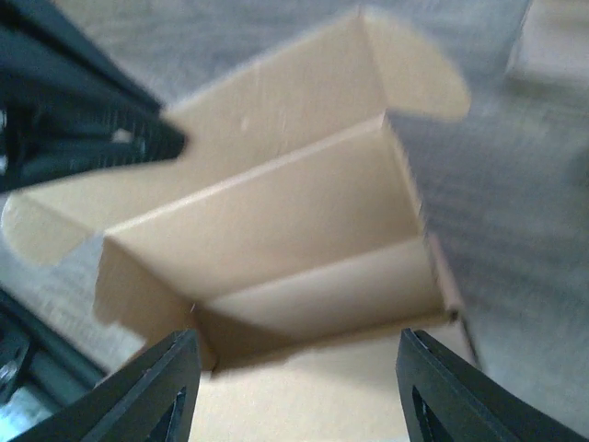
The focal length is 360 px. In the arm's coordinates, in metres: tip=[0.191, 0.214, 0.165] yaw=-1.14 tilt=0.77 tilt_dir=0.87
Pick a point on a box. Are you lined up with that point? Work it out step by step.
Box: pixel (277, 241)
Spot straight below the gripper: (387, 326)
Error right in the image ≈ -0.058 m
Error up in the image ≈ 0.052 m
Image right, in the arm's axes = (cos(yaw), sin(yaw)) = (cos(-1.14), sin(-1.14)) = (0.418, -0.909)
Image up, in the arm's axes = (-sin(yaw), cos(yaw)) = (0.909, 0.418)
Move = error right × image right + error up × image up = -0.058 × (0.418, -0.909) + 0.052 × (0.909, 0.418) = (0.023, 0.074) m
New position = tip + move = (0.191, 0.214) + (0.023, 0.074) = (0.214, 0.288) m
Length of the move = √(0.023² + 0.074²) = 0.077 m
Lined up (within 0.02 m)? 0.077 ≥ 0.02, so no
